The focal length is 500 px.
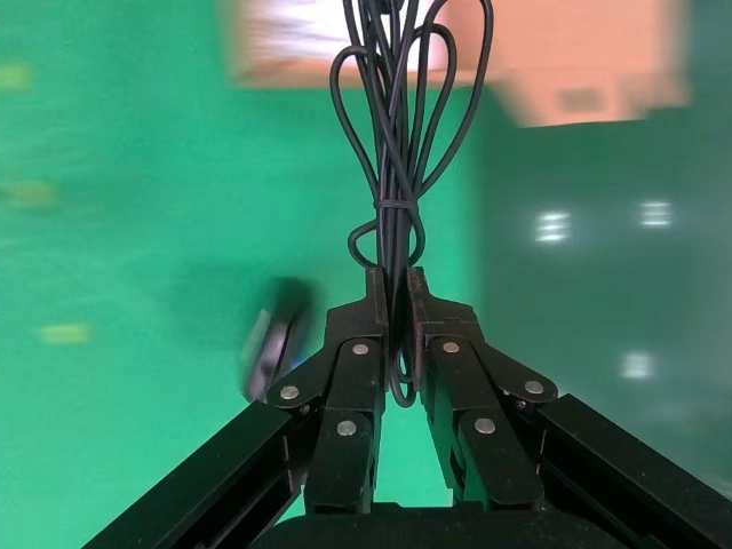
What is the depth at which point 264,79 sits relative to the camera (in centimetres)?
30.9

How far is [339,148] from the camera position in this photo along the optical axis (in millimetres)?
336

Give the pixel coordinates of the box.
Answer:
(563, 56)

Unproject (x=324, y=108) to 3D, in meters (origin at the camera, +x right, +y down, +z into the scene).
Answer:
(-0.027, -0.109, 0.327)

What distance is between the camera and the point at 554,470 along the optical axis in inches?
3.70

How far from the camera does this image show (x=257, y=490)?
0.087 metres

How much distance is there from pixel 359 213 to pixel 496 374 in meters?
0.253

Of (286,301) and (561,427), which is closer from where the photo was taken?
(561,427)

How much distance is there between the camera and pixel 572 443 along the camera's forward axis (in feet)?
0.289

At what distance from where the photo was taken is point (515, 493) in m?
0.073

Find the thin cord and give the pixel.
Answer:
(396,136)

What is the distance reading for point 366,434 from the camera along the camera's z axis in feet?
0.289

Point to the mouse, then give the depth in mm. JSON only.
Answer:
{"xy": [271, 339], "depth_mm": 313}

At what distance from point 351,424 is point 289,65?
27.7cm

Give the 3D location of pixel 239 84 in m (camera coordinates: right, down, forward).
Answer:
(-0.077, -0.116, 0.305)

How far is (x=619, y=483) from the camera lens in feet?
0.261

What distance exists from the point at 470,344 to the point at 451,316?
0.015 metres
